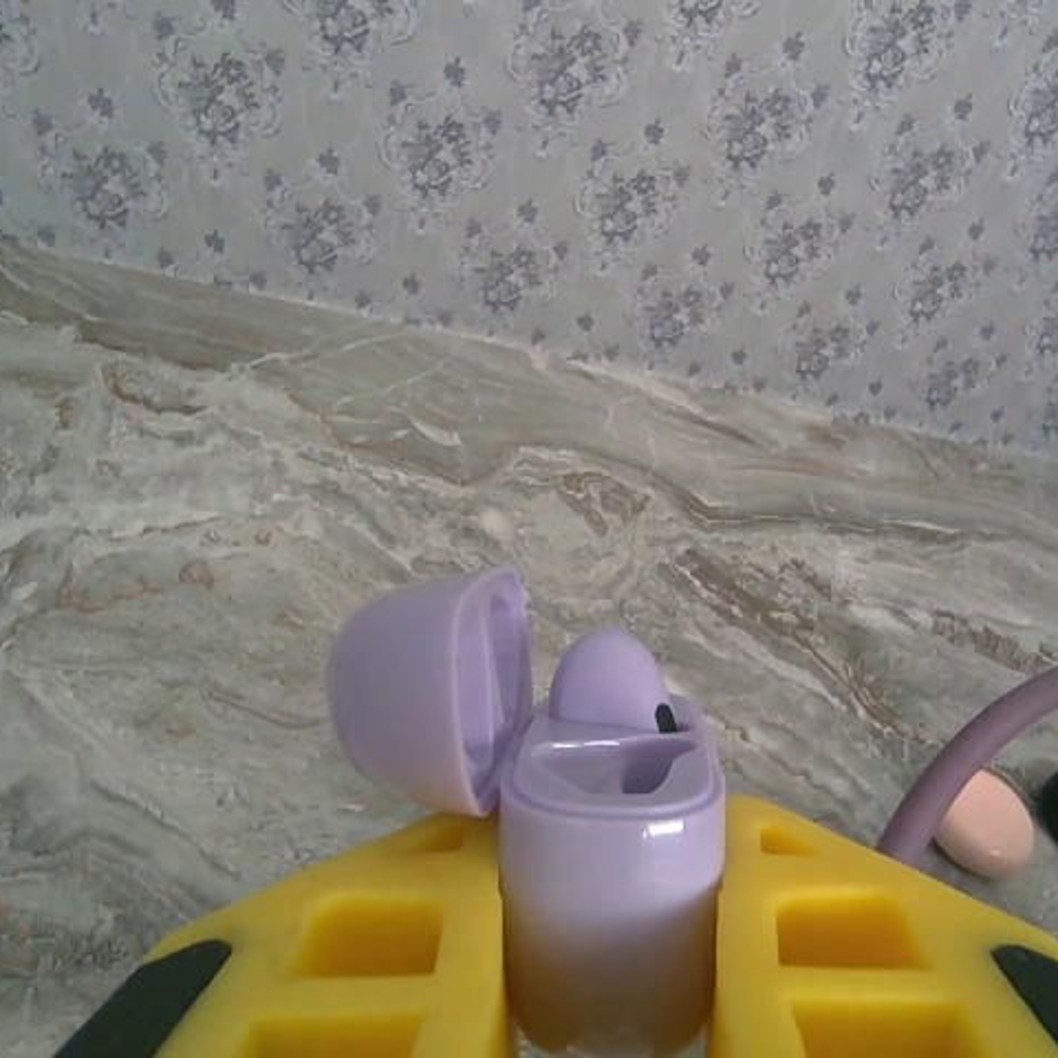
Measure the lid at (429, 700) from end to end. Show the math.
Physical size ~ 2.0 cm
Endpoints: (425, 581), (434, 810)
Size in the image = sqrt((434 - 425)**2 + (810 - 581)**2) = 229 px
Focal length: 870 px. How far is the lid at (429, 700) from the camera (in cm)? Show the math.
Distance = focal length * physical size / size in the image = 870 * 2.0 / 229 = 7.6 cm
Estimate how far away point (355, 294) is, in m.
0.55
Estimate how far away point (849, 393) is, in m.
0.65
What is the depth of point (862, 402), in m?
0.66
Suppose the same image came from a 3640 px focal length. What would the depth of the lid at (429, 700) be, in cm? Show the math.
Distance = focal length * physical size / size in the image = 3640 * 2.0 / 229 = 31.8 cm
